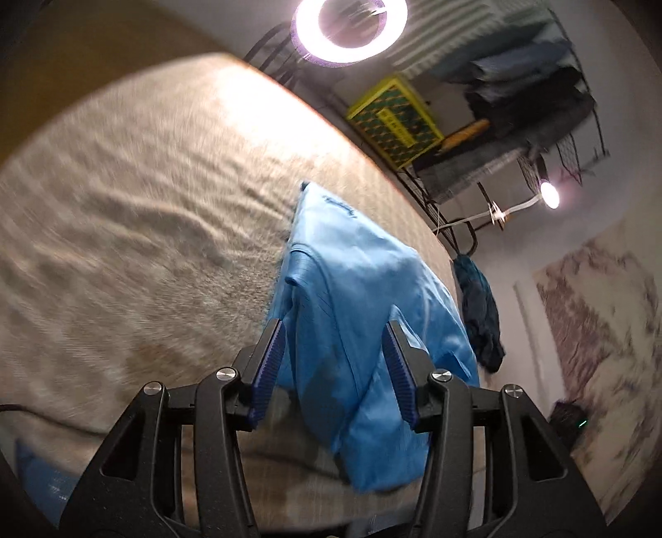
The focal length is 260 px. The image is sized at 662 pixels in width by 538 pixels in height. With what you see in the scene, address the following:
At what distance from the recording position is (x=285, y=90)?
463mm

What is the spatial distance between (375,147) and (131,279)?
1089 mm

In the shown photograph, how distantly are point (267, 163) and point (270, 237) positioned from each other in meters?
0.115

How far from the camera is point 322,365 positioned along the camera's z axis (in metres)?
0.178

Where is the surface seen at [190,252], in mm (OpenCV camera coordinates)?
(-109, -9, 176)

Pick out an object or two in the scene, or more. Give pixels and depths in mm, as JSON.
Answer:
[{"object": "bed", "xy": [145, 215], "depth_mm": 155}]

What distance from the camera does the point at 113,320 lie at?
110mm

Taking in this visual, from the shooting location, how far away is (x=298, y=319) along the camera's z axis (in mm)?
181

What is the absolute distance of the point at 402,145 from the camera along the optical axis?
3.305ft

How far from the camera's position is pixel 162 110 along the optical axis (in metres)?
0.205

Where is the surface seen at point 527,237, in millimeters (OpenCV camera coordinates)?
(1410, -192, 1428)

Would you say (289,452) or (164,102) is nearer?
(289,452)

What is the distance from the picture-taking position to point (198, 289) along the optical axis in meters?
0.168

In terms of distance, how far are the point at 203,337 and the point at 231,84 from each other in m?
0.404

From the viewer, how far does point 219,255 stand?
19.5 cm

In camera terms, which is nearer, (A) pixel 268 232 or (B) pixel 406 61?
(A) pixel 268 232

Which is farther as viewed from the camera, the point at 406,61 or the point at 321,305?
the point at 406,61

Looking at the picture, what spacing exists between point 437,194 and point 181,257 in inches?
41.64
